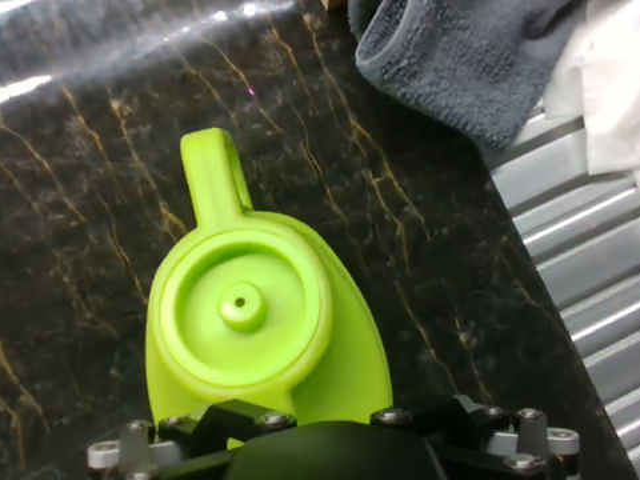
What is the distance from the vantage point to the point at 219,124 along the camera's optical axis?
1.397 feet

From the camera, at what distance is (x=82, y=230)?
0.420m

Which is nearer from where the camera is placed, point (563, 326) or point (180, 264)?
point (180, 264)

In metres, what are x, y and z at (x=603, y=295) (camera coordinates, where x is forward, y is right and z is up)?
(0.440, 0.210, -0.041)

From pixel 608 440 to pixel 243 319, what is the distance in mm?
324

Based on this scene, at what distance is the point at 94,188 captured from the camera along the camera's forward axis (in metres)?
0.421

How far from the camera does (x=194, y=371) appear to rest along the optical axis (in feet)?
0.832

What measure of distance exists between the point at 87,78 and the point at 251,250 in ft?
0.737

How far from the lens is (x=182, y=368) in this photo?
0.256 meters

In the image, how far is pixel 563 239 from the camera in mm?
438

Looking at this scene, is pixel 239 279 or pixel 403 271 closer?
pixel 239 279

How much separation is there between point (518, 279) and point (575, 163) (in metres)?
0.096

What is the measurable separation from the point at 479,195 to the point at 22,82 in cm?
32.8

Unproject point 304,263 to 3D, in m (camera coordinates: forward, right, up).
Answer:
(0.269, -0.007, -0.010)

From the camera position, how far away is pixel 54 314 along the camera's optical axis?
41.9 centimetres

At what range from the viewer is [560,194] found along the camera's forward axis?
0.438 metres

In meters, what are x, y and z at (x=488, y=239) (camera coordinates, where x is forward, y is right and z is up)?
(0.434, 0.123, 0.000)

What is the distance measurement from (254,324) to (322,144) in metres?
0.199

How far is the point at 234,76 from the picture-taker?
1.401ft

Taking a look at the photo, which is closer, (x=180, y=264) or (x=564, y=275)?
(x=180, y=264)

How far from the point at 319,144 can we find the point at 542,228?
0.572 feet
